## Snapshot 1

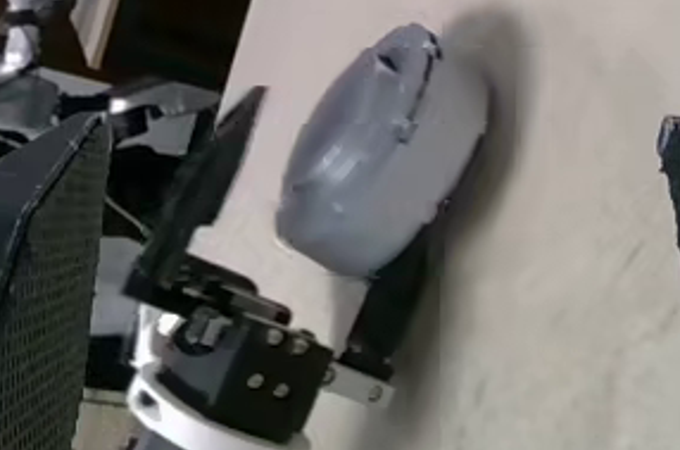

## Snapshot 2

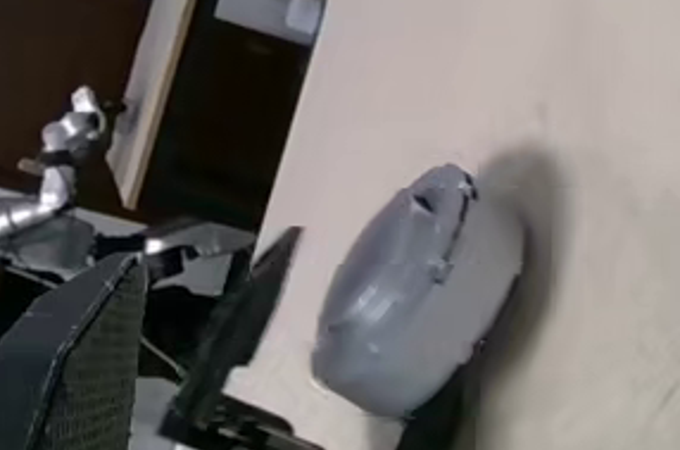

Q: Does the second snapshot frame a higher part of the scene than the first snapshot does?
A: Yes
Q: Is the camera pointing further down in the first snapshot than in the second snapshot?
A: Yes
